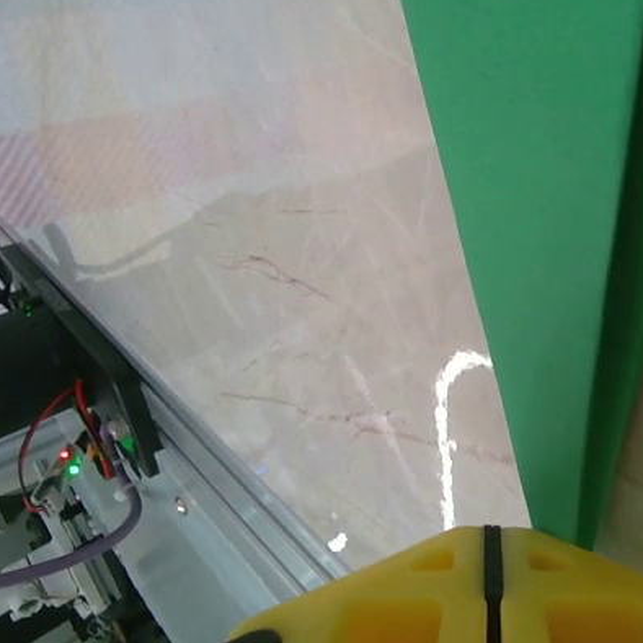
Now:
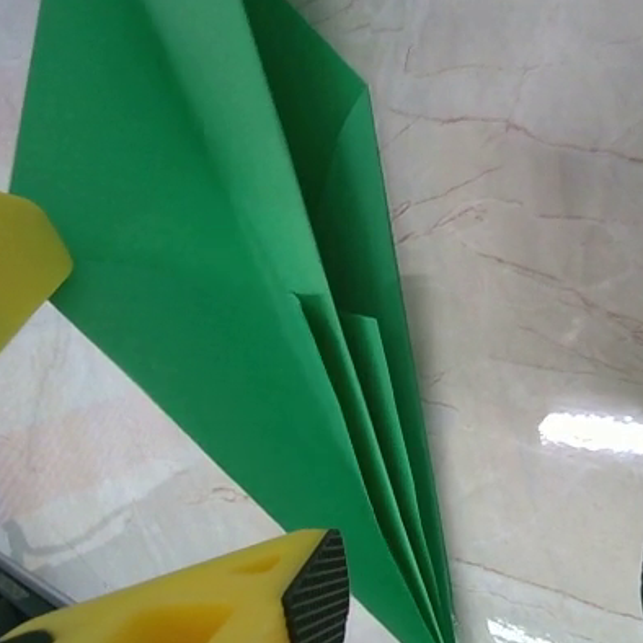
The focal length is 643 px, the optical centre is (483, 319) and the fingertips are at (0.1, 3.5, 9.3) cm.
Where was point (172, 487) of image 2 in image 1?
[200, 238]
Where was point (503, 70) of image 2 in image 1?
out of view
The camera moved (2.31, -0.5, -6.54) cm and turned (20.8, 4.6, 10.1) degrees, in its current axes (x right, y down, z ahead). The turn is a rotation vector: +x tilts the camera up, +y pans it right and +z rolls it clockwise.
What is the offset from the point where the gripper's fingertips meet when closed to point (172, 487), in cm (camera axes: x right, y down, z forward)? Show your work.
Same point in image 1: (200, 238)
Lens distortion: small
Corrected for the turn = (200, 238) rotated by (-20.8, -4.6, -10.1) degrees = (135, 536)
Parallax in y = 536 - 487 = 49 px
Pixels from centre = 536 - 319 = 217 px
Depth = (focal length * move down - pixels from centre * move ahead) / parallax = (643 * (-0.5) - 217 * (-6.54)) / 49 = (-321.5 - (-1419.18)) / 49 = 1097.68 / 49 = 22.4 cm
Right of the camera = (x - centre x) * depth / focal length = (172 - 483) * 22.4 / 643 = -10.8 cm
Down from the camera = (y - centre y) * depth / focal length = (487 - 319) * 22.4 / 643 = 5.9 cm
Offset = (right, down, depth) - fingertips = (-10.8, 5.9, 22.4) - (0.1, 3.5, 9.3) = (-10.9, 2.4, 13.1) cm
If I closed now, would that point be between the fingertips? no
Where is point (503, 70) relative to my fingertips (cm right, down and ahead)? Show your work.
Same point in image 1: out of view, so can't triangulate
Depth ~ 10.8 cm
Right of the camera = (x - centre x) * depth / focal length = (503 - 483) * 10.8 / 643 = 0.3 cm
Down from the camera = (y - centre y) * depth / focal length = (70 - 319) * 10.8 / 643 = -4.2 cm
Offset = (right, down, depth) - fingertips = (0.3, -4.2, 10.8) - (0.1, 3.5, 9.3) = (0.2, -7.7, 1.5) cm
If I closed now, would that point be between the fingertips? no
